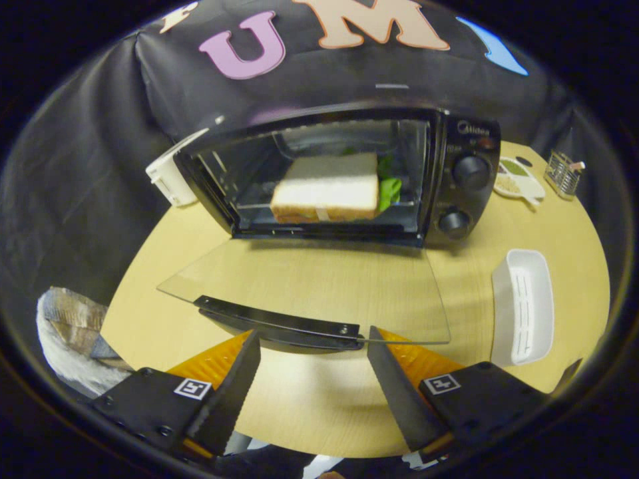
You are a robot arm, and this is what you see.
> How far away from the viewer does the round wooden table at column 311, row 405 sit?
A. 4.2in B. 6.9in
B.
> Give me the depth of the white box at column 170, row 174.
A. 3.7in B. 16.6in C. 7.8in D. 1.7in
B.
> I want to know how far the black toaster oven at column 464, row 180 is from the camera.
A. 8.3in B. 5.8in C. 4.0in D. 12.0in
B.
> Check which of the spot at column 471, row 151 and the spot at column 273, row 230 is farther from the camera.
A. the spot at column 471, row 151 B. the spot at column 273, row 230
B.
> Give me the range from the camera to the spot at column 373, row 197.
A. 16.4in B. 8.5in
B.
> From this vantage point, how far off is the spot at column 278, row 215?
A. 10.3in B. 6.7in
A.
